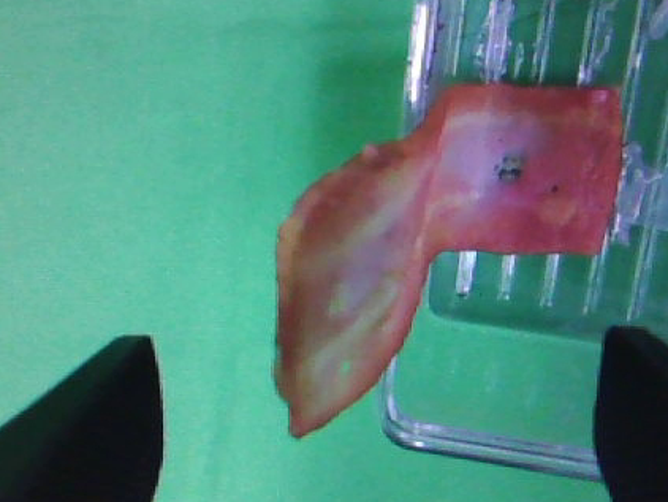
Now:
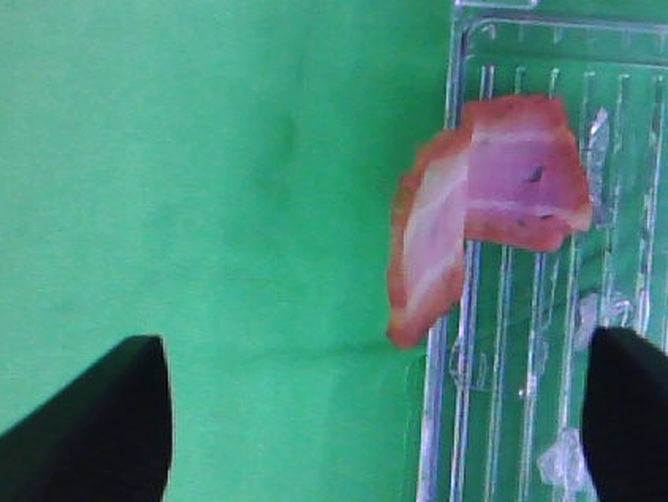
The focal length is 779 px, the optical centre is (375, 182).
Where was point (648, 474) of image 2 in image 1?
on the gripper
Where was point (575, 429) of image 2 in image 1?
[637, 147]
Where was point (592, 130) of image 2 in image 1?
out of view
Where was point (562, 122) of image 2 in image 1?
out of view
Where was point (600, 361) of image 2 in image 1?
on the gripper
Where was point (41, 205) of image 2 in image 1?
out of view
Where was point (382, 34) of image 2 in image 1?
out of view
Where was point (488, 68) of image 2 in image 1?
out of view
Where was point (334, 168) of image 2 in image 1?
out of view
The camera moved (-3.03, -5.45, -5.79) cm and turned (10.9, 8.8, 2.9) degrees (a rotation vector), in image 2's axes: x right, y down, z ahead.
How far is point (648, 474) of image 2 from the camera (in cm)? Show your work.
Same point in image 1: it moves with the camera, so can't triangulate
Estimated depth ≈ 9.9 cm
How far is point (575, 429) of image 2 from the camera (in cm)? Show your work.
Same point in image 1: (637, 147)
Lens distortion: small
With the camera's turn undone = (637, 147) rotated by (-10.9, -8.8, -2.9) degrees = (512, 285)
Shift in y = 285 − 429 = -144 px
Pixels from centre = 285 − 182 = 103 px
Depth = (focal length × move down − pixels from centre × move ahead) ÷ shift = (779 × (-5.45) − 103 × (-5.79)) ÷ (-144) = (-4245.55 − (-596.37)) ÷ (-144) = -3649.18 ÷ (-144) = 25.3 cm
